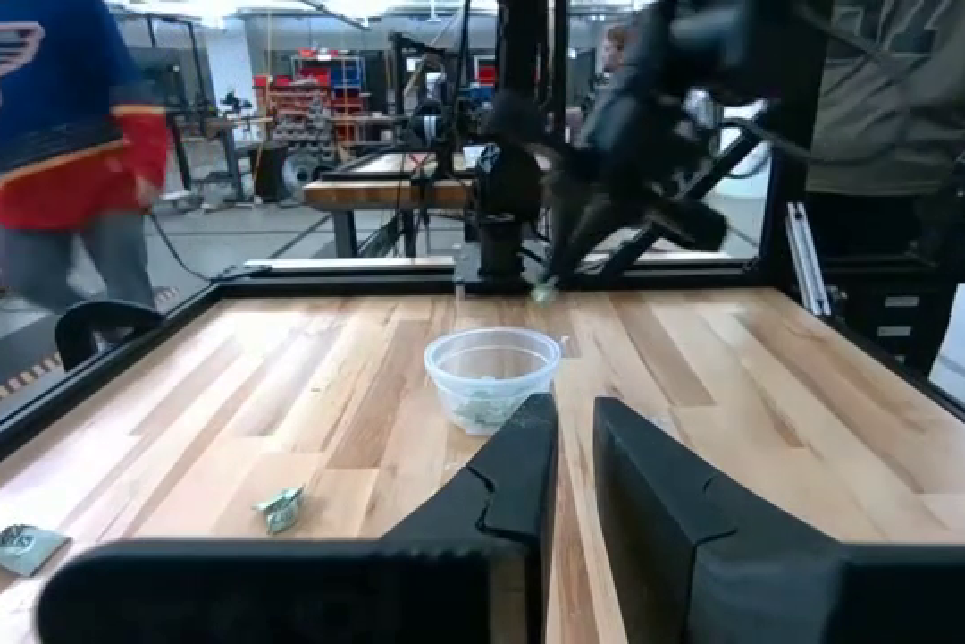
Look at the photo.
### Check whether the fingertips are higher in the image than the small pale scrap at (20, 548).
yes

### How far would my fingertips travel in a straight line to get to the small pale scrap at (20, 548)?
0.381 meters

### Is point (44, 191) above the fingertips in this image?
yes

